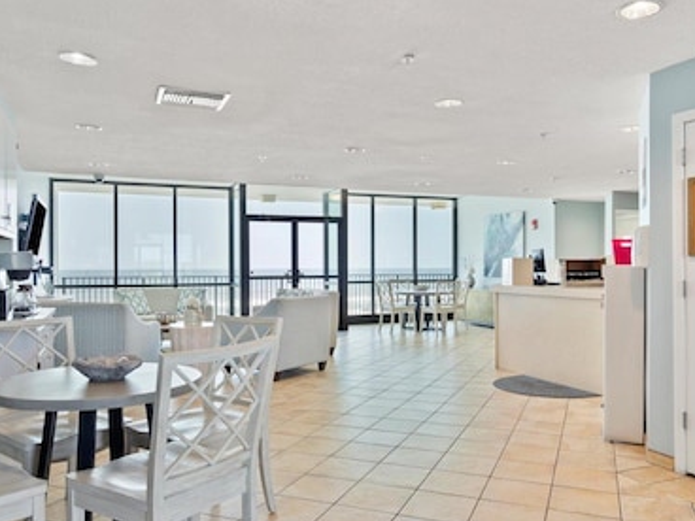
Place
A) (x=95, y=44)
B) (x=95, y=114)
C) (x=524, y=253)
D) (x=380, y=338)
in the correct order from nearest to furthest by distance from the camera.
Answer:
(x=95, y=44) → (x=95, y=114) → (x=380, y=338) → (x=524, y=253)

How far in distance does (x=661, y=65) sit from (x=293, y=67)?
2155 millimetres

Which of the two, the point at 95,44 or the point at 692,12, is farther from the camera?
the point at 95,44

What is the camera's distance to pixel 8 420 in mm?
2742

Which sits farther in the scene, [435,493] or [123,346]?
[123,346]

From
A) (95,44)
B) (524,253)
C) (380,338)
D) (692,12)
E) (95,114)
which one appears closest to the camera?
(692,12)

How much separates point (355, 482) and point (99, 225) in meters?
7.73

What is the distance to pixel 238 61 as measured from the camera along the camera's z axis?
350cm

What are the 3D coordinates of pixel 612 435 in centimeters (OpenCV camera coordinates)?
(179, 118, 396)

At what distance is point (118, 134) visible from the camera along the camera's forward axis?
17.9 ft

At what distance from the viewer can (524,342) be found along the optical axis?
619 cm

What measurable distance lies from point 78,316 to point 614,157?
566 centimetres

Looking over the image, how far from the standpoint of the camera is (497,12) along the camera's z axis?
2.76 meters

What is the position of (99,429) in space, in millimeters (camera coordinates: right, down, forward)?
(-1167, 796, 2816)

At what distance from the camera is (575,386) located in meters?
5.56

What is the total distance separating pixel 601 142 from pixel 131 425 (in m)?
4.87

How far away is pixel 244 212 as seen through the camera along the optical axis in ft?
32.5

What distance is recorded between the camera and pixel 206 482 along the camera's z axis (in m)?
2.03

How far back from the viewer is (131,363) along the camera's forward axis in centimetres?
249

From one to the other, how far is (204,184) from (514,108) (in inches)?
258

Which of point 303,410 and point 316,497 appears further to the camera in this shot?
point 303,410

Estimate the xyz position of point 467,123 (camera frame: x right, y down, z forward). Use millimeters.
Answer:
(1001, -1139, 4940)

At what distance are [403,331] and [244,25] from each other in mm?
7618
